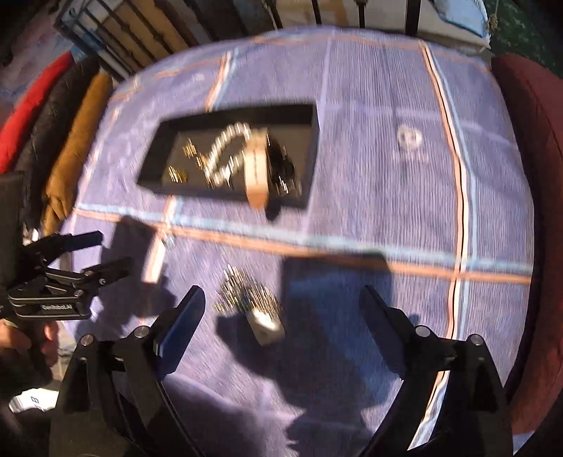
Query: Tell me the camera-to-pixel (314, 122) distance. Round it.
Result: 17 centimeters
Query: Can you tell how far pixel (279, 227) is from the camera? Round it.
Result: 20 centimeters
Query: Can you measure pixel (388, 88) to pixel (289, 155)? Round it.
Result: 16 centimeters
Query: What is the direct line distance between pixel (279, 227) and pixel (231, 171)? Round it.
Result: 8 centimeters
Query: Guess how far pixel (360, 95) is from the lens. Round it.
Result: 21 centimeters
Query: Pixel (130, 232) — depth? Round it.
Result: 24 centimeters
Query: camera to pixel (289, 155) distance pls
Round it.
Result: 21 centimeters
